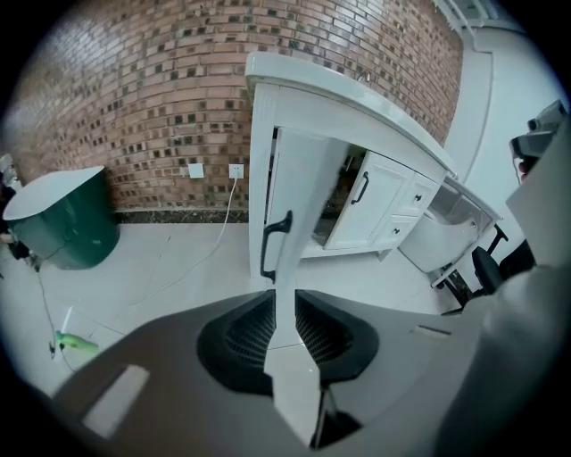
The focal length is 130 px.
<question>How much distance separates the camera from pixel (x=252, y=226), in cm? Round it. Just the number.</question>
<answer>45</answer>
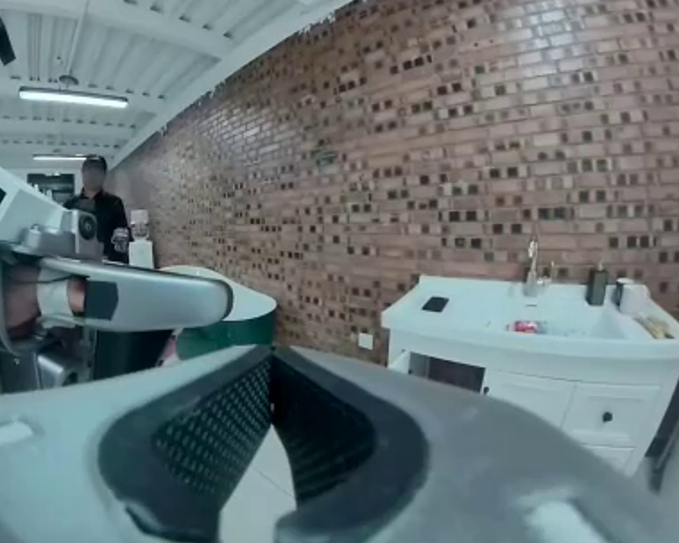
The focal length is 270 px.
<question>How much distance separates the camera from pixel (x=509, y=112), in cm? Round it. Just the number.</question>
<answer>103</answer>
